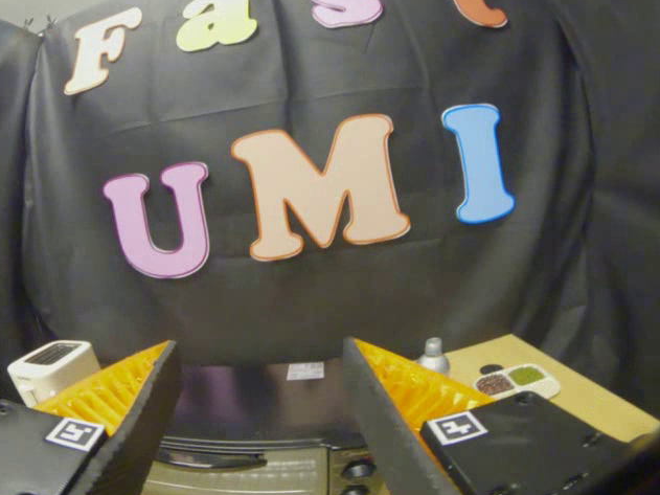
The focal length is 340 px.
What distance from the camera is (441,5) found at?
695 mm

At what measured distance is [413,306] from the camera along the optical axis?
80.0cm

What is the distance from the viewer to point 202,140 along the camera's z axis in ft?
2.405

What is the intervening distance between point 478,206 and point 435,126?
238mm

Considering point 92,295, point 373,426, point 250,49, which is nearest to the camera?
point 373,426

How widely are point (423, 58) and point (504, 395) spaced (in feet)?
2.899

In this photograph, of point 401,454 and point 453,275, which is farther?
point 453,275

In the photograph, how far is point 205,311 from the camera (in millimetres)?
792

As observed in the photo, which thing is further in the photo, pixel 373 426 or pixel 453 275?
pixel 453 275

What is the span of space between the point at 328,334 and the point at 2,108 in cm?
128.6

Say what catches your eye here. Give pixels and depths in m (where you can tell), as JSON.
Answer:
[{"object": "door handle", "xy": [210, 458]}, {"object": "closed toaster oven", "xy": [259, 447], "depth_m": 0.299}]

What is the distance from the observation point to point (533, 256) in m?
0.790

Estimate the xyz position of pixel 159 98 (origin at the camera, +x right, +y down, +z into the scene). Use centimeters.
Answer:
(-43.4, -44.2, 73.1)

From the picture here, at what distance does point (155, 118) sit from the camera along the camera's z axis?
735mm

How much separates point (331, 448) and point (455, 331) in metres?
0.609

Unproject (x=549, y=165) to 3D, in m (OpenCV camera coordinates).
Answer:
(0.596, -0.217, 0.747)

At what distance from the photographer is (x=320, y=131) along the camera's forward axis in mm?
728

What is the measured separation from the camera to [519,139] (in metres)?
0.744
